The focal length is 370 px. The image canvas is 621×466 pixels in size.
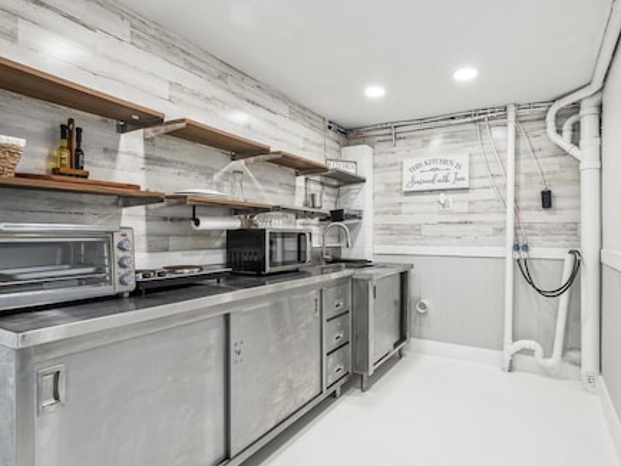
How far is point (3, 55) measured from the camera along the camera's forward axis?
5.36 feet

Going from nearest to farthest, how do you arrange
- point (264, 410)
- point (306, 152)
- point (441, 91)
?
1. point (264, 410)
2. point (441, 91)
3. point (306, 152)

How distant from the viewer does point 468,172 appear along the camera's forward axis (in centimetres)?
334

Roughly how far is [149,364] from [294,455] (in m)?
1.05

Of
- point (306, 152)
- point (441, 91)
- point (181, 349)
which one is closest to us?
point (181, 349)

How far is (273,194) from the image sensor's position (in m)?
3.05

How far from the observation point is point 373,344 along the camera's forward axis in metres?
2.85

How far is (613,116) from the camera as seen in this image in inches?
84.8

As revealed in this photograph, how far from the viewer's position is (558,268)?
2.94 m

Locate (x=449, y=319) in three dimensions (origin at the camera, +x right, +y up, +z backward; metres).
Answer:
(1.37, -0.84, -3.47)

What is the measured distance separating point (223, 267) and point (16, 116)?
1.26 meters

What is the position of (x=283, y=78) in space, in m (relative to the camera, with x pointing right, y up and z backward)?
(-0.18, 1.16, -2.80)

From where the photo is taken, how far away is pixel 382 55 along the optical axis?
2385 mm

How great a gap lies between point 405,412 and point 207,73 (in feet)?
8.46

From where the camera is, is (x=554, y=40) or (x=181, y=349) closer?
(x=181, y=349)

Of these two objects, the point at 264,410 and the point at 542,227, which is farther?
the point at 542,227

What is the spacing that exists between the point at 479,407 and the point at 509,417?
200 millimetres

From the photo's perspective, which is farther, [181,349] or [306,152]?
[306,152]

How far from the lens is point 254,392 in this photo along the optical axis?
6.26ft

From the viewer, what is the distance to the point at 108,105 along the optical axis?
177 cm

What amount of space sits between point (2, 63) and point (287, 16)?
1276 millimetres

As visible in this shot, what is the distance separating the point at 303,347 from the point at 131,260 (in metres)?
1.11

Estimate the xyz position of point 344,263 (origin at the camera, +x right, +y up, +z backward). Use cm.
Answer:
(36, -30, -361)
